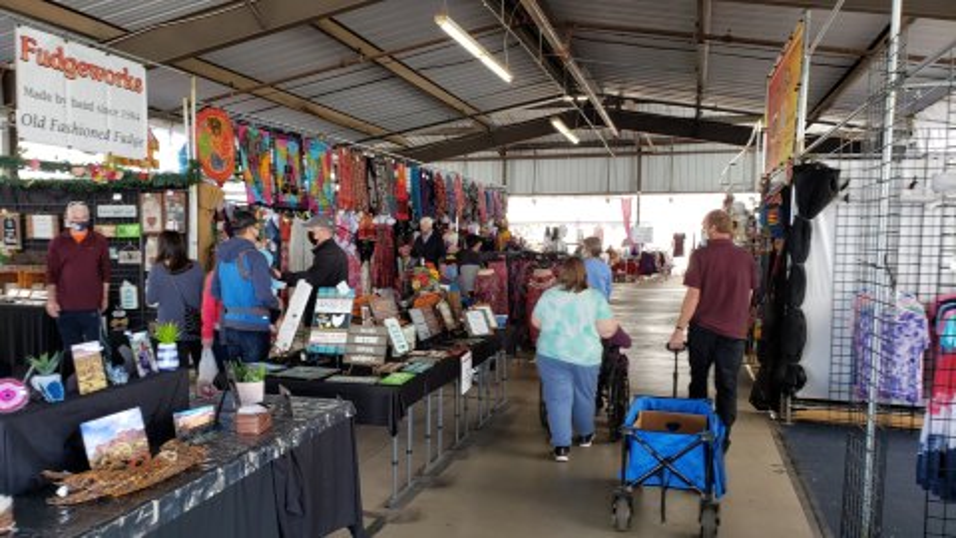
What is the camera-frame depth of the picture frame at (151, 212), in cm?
574.6
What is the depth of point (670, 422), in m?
3.85
